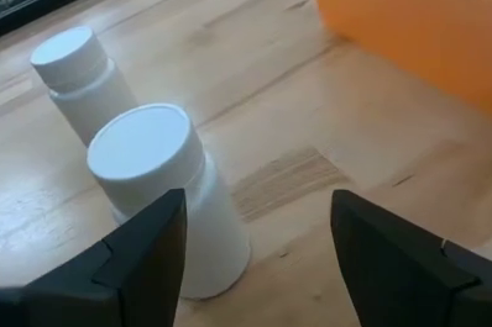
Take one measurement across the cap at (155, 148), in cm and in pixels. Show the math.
Real size: about 3.4 cm
Edge pixels: (97, 181), (193, 128)
Size in the image = sqrt((193 - 97)^2 + (181 - 128)^2) = 110 px
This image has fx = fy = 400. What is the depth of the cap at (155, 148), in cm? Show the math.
Distance from the camera = focal length * real size / size in the image = 400 * 3.4 / 110 = 12.4 cm
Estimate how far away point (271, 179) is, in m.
0.20
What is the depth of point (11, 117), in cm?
32.2
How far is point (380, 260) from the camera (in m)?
0.08
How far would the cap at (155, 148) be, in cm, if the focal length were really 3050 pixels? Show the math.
Distance from the camera = focal length * real size / size in the image = 3050 * 3.4 / 110 = 94.3 cm
